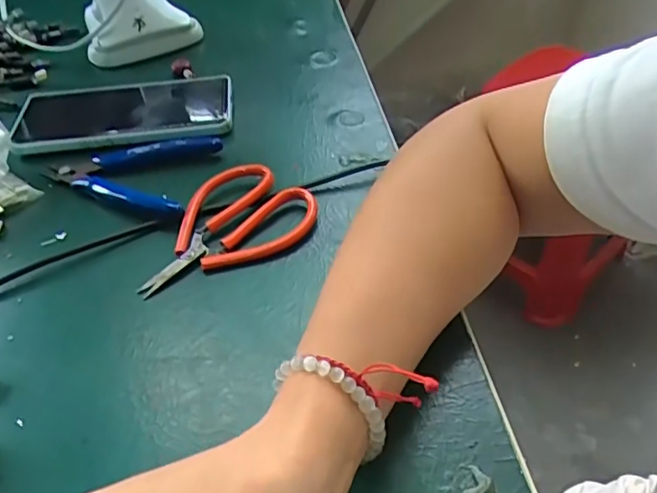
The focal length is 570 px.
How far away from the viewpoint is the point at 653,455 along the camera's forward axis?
3.149 ft

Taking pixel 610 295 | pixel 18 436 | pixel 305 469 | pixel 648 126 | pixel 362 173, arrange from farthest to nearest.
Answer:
1. pixel 610 295
2. pixel 362 173
3. pixel 18 436
4. pixel 648 126
5. pixel 305 469

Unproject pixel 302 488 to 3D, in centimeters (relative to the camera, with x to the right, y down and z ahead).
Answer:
(-0.8, 7.5, 17.6)

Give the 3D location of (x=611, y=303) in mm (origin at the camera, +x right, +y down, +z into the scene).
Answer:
(545, 111, 1095)

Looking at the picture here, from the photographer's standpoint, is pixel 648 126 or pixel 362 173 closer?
pixel 648 126

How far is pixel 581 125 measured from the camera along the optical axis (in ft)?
0.794

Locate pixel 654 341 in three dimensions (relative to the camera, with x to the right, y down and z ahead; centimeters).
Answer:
(63.0, 18.4, 109.7)

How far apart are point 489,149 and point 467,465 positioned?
15.0 centimetres

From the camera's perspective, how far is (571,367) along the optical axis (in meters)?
1.134

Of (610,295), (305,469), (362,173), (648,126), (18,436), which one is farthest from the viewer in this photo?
(610,295)

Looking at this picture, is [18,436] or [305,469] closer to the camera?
[305,469]

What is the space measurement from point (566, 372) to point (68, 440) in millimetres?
1062

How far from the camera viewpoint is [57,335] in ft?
0.999

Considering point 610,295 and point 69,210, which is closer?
point 69,210

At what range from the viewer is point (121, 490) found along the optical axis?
6.91 inches

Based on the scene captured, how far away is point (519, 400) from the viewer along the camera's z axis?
1.115 m

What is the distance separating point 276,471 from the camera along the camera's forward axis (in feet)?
0.574

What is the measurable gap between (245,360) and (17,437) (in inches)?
4.31

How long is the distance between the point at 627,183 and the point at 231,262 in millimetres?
204

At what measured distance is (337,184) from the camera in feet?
1.218

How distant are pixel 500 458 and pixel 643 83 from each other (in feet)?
0.531

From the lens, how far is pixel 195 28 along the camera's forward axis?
56.6 centimetres

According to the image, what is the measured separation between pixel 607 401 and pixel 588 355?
93 mm
